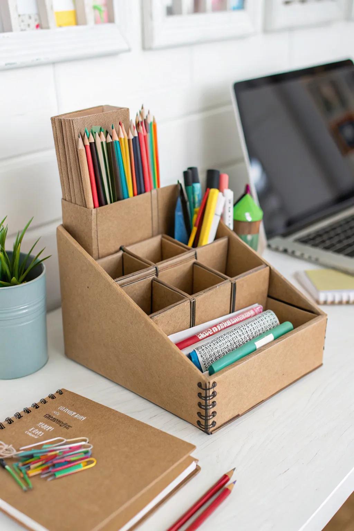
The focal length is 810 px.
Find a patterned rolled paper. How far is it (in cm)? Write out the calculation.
Position in the image: (233, 339)
Edge pixels: (193, 361), (275, 315)
Size in the image = sqrt((275 - 193)^2 + (361 - 315)^2) = 94 px
Physical size: about 11.4 cm
Depth = focal length * physical size / size in the image = 810 * 11.4 / 94 = 98.2 cm
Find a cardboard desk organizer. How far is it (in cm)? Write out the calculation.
Position in the image: (168, 301)
Edge pixels: (52, 120), (277, 391)
Size in the image = sqrt((277 - 52)^2 + (391 - 120)^2) = 352 px
Physical size: about 43.7 cm
Depth = focal length * physical size / size in the image = 810 * 43.7 / 352 = 100.6 cm
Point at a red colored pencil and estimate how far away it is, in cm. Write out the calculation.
Position in the image: (91, 171)
Edge pixels: (85, 134), (96, 207)
Size in the image = sqrt((96 - 85)^2 + (207 - 134)^2) = 74 px
Physical size: about 9.0 cm
Depth = focal length * physical size / size in the image = 810 * 9.0 / 74 = 98.5 cm
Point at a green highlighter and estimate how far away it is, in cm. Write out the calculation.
Position in the image: (250, 347)
Edge pixels: (210, 370), (290, 324)
Size in the image = sqrt((290 - 210)^2 + (370 - 324)^2) = 92 px
Physical size: about 11.0 cm
Depth = focal length * physical size / size in the image = 810 * 11.0 / 92 = 96.8 cm
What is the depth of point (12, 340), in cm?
99.1
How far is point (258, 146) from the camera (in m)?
1.36
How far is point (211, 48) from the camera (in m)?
1.36
